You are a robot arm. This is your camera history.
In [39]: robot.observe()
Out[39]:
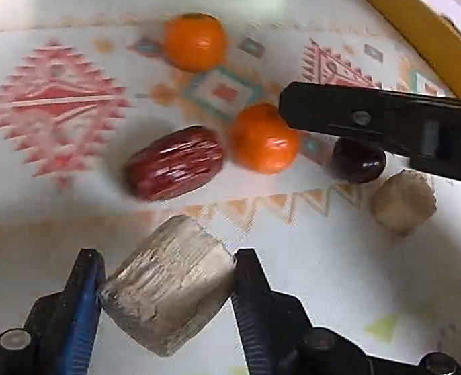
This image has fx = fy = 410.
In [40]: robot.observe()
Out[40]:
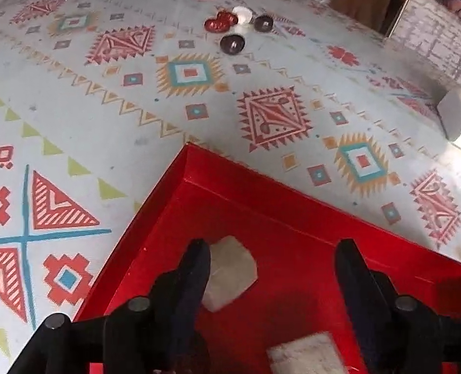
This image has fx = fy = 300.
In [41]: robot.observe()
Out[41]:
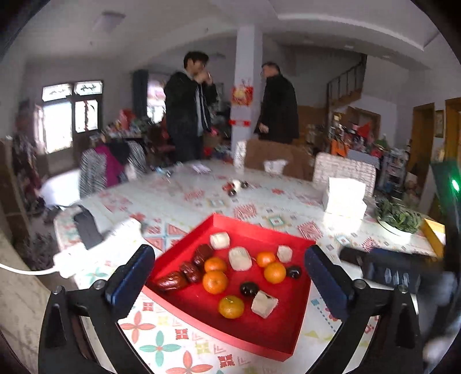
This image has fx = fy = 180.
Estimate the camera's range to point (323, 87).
368.2 cm.
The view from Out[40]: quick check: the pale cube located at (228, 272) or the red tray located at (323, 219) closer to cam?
The pale cube.
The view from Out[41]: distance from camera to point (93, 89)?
312.7 cm.
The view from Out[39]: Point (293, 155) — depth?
19.5 cm.
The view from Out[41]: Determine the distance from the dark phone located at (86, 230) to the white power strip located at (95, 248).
4.2 cm.
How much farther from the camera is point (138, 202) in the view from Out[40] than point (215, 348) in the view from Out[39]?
4.2 cm.
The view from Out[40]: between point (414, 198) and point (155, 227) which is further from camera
Point (414, 198).
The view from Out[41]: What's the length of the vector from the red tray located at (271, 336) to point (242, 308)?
5.8 cm.
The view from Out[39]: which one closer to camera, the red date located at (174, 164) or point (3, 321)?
Point (3, 321).
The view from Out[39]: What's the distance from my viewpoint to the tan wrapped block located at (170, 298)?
10.5 cm.
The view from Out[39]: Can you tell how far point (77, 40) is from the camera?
22.7 cm.
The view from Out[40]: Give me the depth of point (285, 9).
44.4 cm.
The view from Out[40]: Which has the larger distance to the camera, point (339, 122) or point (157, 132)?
Point (339, 122).
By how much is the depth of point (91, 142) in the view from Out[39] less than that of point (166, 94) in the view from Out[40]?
6.4 cm.
